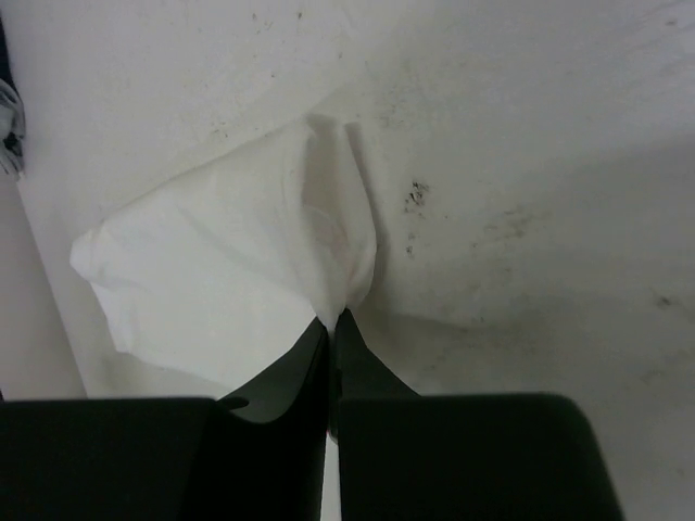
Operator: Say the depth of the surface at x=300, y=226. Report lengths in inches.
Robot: 5.8 in
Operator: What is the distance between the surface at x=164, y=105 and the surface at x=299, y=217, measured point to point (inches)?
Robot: 5.4 in
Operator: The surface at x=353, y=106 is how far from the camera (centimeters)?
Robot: 13.8 cm
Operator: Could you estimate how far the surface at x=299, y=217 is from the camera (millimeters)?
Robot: 148 mm
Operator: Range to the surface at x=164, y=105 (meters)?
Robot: 0.232 m
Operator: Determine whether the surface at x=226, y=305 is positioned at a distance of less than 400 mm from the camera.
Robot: yes
